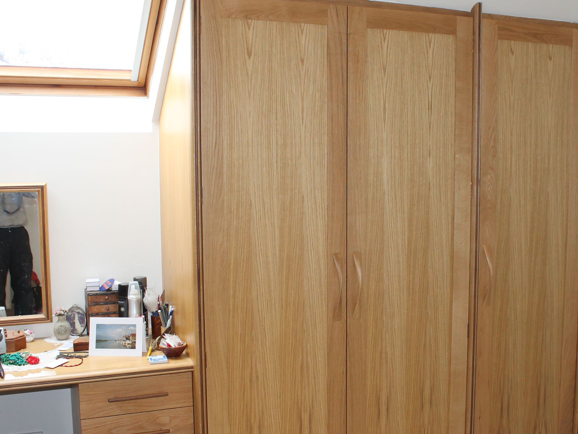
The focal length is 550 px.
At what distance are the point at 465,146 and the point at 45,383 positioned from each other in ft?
6.24

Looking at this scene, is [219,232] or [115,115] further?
[115,115]

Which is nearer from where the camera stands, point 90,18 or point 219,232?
point 219,232

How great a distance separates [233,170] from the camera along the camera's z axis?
82.3 inches

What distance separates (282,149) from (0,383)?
1357 millimetres

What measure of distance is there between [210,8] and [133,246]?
1.35m

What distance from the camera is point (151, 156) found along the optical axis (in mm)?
2907

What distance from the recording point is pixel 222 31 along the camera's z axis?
205 centimetres

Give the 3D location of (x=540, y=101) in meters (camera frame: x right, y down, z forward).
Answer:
(1.13, -0.52, 2.40)

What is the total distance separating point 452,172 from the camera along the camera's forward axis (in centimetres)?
231

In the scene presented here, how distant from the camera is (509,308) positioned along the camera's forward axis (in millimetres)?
2416

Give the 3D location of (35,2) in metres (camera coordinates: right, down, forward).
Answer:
(-1.04, -0.88, 2.44)

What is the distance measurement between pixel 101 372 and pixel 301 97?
1.29 metres

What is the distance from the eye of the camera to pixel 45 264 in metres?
2.79

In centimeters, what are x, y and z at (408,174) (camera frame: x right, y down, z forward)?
(50, -18, 225)

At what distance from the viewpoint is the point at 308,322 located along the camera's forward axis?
218cm

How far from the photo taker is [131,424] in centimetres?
219

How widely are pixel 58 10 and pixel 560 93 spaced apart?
222cm

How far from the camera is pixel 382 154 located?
7.27ft

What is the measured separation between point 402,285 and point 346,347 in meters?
0.35

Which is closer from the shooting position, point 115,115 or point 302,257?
point 302,257
